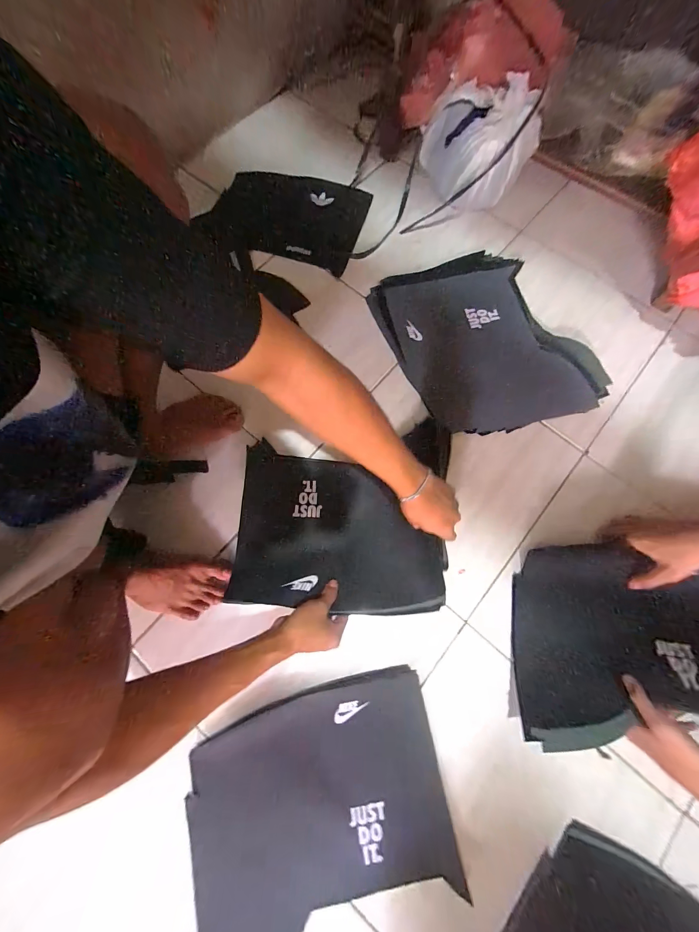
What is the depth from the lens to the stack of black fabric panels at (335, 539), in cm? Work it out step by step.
Opposite edges: (233, 556), (446, 556)
True size across the view ≈ 36.4 cm
Size in the image = 446 - 233 = 213 px
Focal length ≈ 320 px
Depth = focal length · true size / size in the image = 320 · 36.4 / 213 = 54.7 cm
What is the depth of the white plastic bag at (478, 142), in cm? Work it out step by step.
Opposite edges: (472, 82), (472, 210)
True size across the view ≈ 28.5 cm
Size in the image = 210 - 82 = 128 px
Depth = focal length · true size / size in the image = 320 · 28.5 / 128 = 71.2 cm
